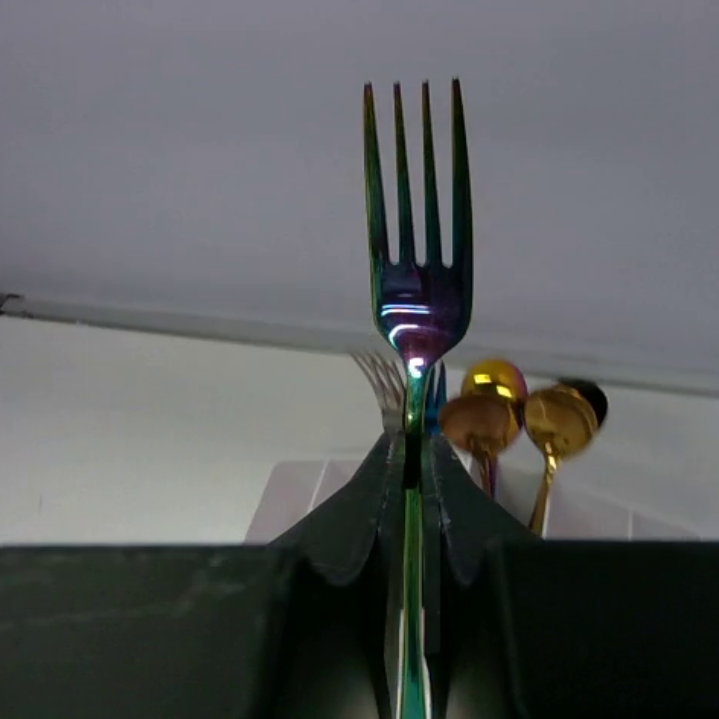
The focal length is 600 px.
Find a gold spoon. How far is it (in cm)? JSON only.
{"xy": [480, 422], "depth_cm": 31.8}
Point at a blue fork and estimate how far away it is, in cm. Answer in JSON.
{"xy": [422, 300], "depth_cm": 16.1}
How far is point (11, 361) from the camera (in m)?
0.63
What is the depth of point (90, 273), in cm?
61.3
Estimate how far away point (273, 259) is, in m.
0.53
